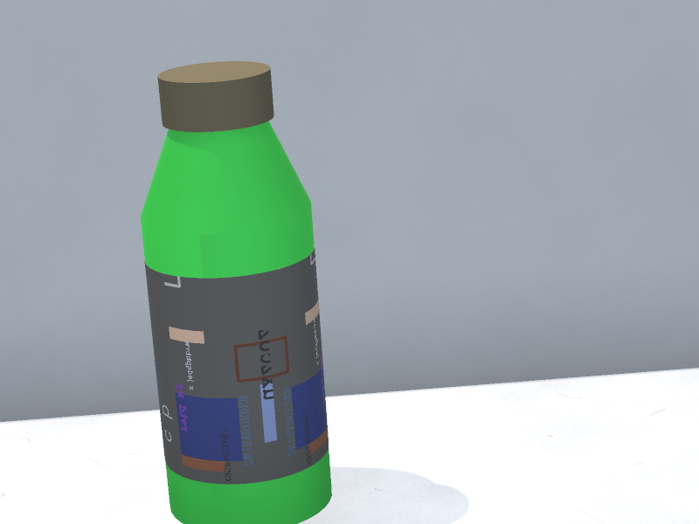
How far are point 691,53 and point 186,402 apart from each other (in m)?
0.20

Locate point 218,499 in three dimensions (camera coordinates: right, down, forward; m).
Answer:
(-0.036, 0.065, 0.460)

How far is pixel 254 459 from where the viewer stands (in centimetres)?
45.6

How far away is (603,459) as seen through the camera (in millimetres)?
494

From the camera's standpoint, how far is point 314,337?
18.18 inches

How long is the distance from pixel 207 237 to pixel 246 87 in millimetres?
40

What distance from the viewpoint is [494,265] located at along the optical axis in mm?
558

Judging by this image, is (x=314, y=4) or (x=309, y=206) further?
(x=314, y=4)

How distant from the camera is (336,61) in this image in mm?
536

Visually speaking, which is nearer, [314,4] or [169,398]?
[169,398]

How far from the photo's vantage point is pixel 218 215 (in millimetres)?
438

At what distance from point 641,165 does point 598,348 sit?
0.06 meters

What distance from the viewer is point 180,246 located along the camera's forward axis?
0.44m

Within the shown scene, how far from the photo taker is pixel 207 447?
45.6 centimetres

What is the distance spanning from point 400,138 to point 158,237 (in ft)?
0.41

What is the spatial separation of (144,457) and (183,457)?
0.193 ft

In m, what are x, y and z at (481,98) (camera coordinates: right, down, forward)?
(0.043, -0.053, 0.542)

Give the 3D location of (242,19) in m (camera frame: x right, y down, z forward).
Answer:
(-0.034, -0.076, 0.531)

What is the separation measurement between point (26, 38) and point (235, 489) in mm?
165

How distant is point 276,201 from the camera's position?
0.44 metres

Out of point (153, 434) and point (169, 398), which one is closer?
point (169, 398)
